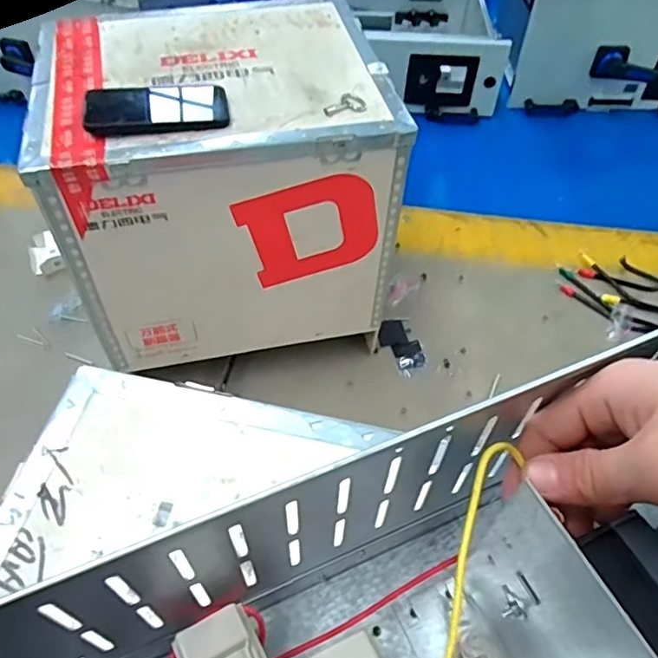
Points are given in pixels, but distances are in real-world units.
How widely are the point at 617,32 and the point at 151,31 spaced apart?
1.177 m

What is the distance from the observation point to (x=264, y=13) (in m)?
0.857

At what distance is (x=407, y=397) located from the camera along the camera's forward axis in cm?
99.1

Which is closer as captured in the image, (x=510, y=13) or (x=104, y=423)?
(x=104, y=423)

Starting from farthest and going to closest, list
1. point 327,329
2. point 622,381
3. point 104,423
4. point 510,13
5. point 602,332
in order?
point 510,13 → point 602,332 → point 327,329 → point 104,423 → point 622,381

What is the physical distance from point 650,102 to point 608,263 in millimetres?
647

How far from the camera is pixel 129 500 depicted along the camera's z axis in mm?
394

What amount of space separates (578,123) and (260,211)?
1.203 m

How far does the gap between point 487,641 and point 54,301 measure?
1.078 m

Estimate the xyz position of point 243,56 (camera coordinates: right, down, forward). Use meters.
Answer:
(-0.116, -0.367, 0.778)

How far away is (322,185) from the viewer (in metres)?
0.729

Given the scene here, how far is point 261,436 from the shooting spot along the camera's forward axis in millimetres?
425

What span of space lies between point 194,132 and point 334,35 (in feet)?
0.957

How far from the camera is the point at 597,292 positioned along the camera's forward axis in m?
1.150

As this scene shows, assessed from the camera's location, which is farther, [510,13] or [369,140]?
[510,13]

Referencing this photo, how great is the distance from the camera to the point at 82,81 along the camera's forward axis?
0.737 m

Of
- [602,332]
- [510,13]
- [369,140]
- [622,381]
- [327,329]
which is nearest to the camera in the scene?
[622,381]

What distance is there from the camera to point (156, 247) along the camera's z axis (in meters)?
0.736

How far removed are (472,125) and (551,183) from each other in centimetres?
28.5

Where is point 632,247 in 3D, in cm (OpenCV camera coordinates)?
(63.2, -17.0, 122.0)

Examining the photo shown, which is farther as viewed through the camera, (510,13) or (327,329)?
(510,13)

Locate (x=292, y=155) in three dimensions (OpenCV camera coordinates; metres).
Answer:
(-0.043, -0.205, 0.682)

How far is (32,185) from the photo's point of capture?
0.627 metres
